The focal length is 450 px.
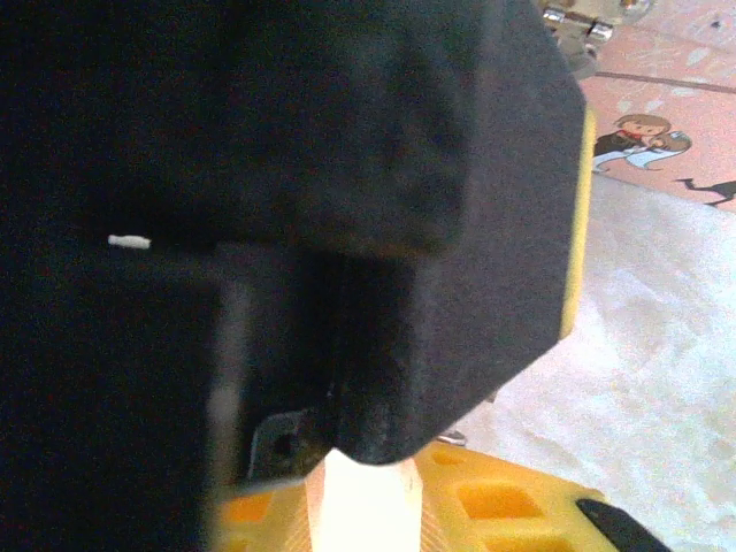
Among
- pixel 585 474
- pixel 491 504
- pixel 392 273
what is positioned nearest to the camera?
pixel 392 273

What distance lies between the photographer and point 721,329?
15.9 cm

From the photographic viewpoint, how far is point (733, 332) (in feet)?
0.522

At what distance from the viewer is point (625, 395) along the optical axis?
15.3 cm

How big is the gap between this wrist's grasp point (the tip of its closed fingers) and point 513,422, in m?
0.075

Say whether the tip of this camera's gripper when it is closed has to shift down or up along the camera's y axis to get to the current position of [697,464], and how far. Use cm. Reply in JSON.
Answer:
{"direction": "down", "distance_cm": 2.7}

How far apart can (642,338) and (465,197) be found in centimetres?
14.2

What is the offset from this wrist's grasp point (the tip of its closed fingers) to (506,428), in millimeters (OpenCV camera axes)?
(45, 13, 56)

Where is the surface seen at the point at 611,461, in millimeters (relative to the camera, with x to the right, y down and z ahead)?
(81, 61, 150)

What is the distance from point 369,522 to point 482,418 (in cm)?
4.9

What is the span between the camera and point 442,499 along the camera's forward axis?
0.064 meters

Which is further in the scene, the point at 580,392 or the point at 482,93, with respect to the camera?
the point at 580,392

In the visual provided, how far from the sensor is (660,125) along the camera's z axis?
0.128m

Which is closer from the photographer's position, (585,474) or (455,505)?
(455,505)

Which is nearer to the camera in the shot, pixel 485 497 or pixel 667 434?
pixel 485 497

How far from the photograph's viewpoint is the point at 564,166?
62mm

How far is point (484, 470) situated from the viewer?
7.2cm

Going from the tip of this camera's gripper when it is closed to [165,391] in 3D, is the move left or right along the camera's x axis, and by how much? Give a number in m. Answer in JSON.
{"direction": "left", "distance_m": 0.016}

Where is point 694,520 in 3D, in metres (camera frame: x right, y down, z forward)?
(0.109, 0.080, 0.150)

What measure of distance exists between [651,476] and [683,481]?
11 mm

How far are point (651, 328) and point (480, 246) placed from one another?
0.139 meters

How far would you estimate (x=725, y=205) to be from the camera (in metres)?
0.162

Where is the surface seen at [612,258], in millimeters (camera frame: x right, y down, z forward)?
(87, -8, 159)

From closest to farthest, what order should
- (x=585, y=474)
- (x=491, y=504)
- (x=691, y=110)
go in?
(x=491, y=504), (x=691, y=110), (x=585, y=474)

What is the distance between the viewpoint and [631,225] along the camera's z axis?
162 mm

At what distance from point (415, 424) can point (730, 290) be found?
0.170 meters

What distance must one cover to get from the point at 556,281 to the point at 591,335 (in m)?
0.106
